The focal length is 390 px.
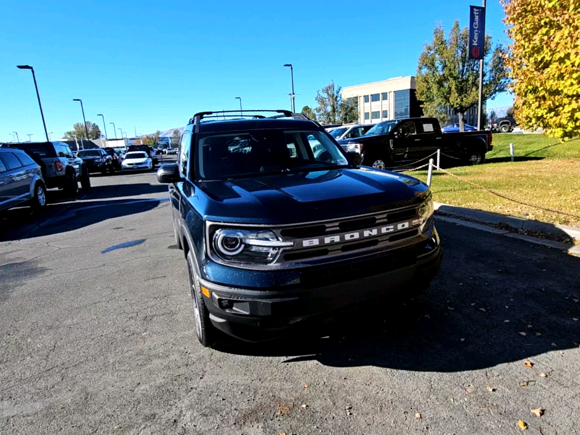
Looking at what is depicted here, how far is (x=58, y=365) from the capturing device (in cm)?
308

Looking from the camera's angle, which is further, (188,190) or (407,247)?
(188,190)

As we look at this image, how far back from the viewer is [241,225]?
97.2 inches

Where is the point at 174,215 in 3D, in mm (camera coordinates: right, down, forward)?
(-1349, -25, 4669)

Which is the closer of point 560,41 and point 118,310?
point 118,310

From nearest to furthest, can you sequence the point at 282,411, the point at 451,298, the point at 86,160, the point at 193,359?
the point at 282,411 → the point at 193,359 → the point at 451,298 → the point at 86,160

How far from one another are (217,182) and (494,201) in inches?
253

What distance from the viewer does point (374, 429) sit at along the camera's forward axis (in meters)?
2.20

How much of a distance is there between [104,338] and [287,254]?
2.03m

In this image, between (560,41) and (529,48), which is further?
(529,48)

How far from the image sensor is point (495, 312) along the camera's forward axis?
340cm

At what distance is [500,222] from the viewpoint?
6.22 m

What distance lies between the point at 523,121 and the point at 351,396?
12.5m

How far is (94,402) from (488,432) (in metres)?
2.44

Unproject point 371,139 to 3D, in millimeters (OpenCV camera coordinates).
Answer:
(2678, -2549, 12529)

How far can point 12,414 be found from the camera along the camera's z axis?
100 inches

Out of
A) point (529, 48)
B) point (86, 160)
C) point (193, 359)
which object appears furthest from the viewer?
point (86, 160)

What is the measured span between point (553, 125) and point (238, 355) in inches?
269

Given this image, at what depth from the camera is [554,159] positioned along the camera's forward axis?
47.6 ft

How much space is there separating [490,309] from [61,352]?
3692 millimetres

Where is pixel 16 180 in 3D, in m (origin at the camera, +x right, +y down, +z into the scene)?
(-6.44, -0.88, 9.58)

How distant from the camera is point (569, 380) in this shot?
8.09 ft

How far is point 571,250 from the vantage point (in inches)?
192
